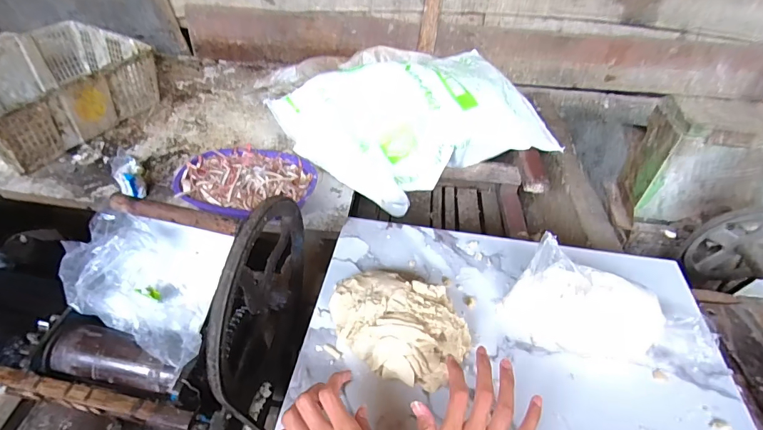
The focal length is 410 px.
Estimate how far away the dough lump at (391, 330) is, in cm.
48.1
